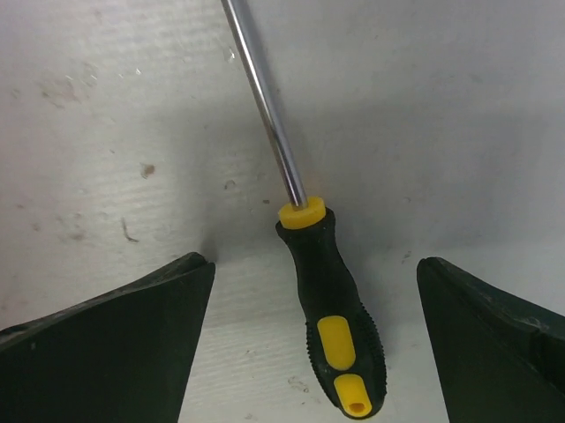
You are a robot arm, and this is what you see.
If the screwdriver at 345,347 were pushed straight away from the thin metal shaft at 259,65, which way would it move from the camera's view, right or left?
right
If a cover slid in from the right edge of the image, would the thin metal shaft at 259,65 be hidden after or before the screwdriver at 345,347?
after
